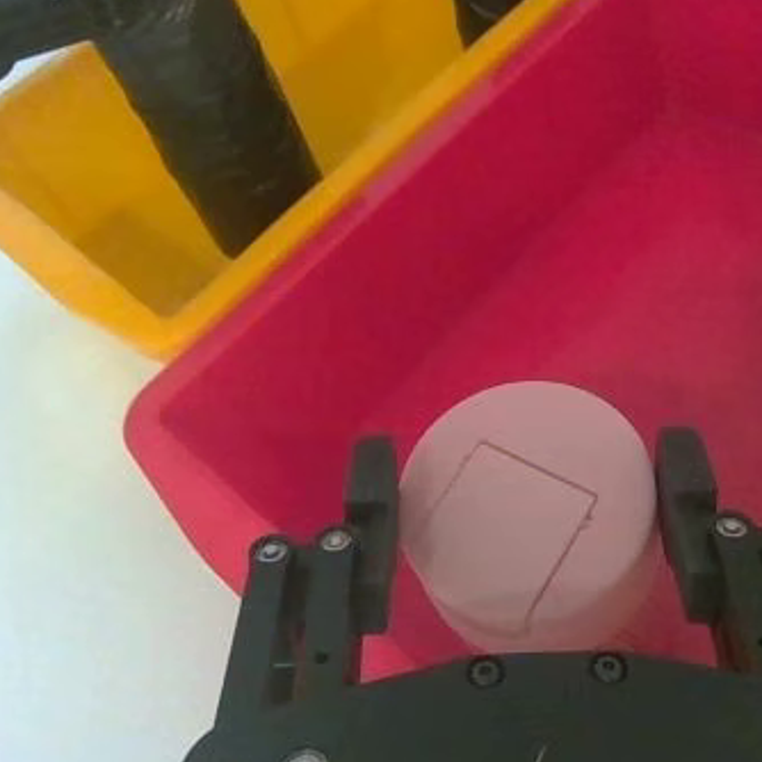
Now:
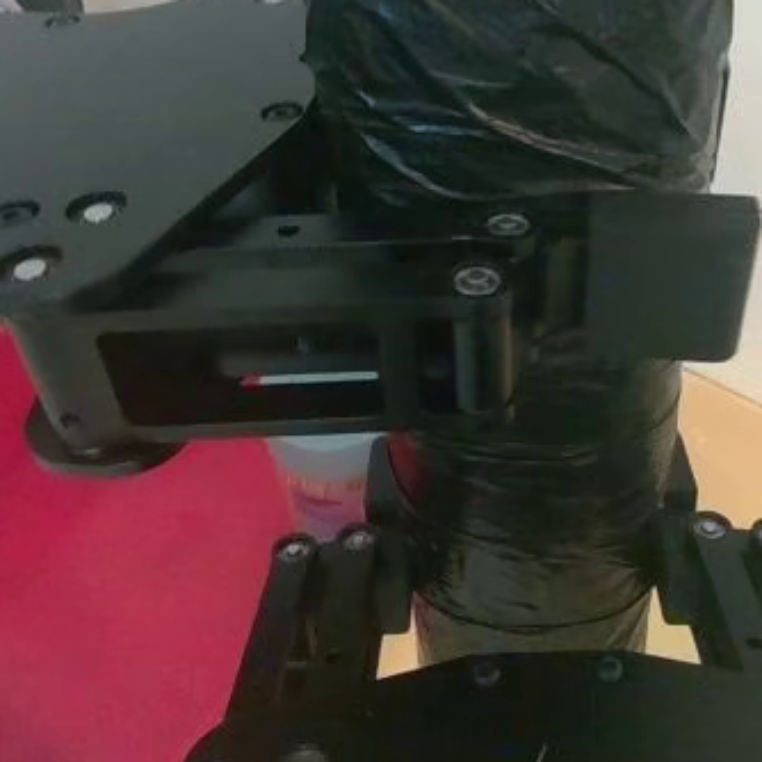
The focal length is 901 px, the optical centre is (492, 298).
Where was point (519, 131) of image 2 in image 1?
moved
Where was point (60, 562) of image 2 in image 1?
hidden
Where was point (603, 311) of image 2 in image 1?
moved
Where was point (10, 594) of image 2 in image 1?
hidden
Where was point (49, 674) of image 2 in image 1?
hidden
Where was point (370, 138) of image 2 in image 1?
on the gripper
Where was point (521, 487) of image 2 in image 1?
moved
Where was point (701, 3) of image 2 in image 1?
on the gripper
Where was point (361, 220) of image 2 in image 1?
on the gripper
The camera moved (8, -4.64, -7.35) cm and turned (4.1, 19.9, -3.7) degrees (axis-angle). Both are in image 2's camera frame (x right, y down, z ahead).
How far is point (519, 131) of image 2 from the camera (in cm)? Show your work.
Match in image 1: it moved, so can't triangulate
Depth ≈ 9.6 cm
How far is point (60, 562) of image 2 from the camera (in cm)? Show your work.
Match in image 1: hidden, so can't triangulate
Depth ≈ 34.4 cm
